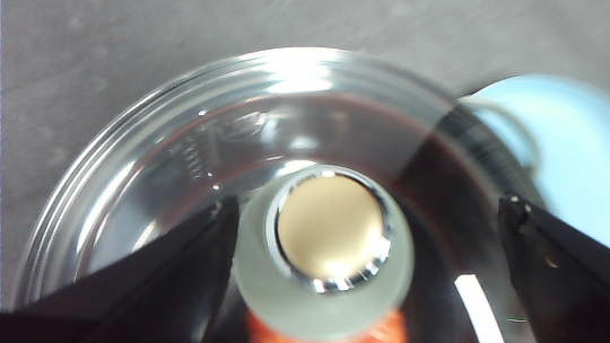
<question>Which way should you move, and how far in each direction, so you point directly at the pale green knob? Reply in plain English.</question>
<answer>15 millimetres left and 39 millimetres down to line up with the pale green knob.</answer>
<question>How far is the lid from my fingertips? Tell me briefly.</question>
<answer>Approximately 159 millimetres.</answer>
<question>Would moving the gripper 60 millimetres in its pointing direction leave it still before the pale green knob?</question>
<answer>nope</answer>
